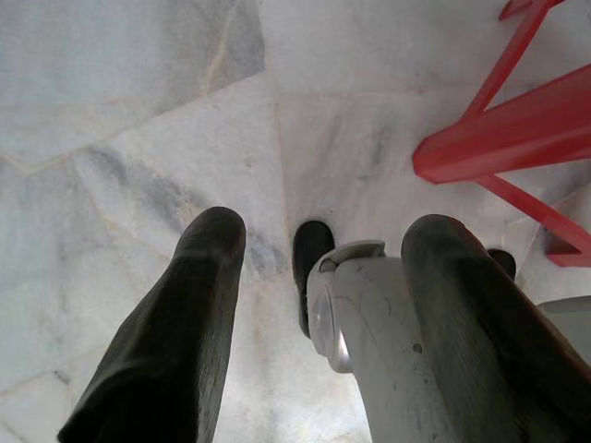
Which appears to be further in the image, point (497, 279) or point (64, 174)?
point (64, 174)

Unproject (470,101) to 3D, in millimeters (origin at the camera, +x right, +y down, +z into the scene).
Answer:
(292, -204, 621)

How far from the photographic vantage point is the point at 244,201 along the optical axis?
2.041ft

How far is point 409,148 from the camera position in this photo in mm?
623

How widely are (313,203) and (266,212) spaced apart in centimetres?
8.0

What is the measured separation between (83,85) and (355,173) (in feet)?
1.565

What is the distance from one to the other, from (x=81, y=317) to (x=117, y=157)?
0.279 metres

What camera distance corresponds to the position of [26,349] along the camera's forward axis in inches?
24.79

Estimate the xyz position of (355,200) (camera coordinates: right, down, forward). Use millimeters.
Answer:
(98, -37, 625)

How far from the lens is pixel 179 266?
73 millimetres

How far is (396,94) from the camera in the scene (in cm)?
61.9

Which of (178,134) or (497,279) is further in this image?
(178,134)

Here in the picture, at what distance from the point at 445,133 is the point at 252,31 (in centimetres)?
35.2

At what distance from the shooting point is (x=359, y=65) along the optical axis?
2.021 ft

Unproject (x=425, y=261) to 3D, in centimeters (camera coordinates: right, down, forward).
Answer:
(3.1, 0.9, 8.9)

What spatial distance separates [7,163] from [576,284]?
99.3 cm

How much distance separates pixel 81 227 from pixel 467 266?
676 millimetres

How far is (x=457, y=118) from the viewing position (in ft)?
2.043

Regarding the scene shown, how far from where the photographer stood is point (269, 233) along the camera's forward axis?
625 millimetres

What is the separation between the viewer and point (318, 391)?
63.4 centimetres
